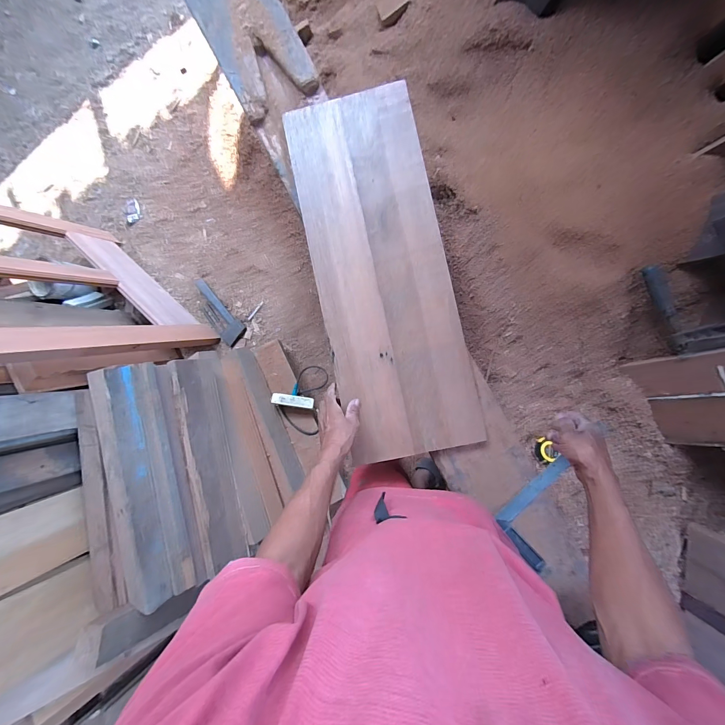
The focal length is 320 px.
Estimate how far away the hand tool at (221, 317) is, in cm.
146.6
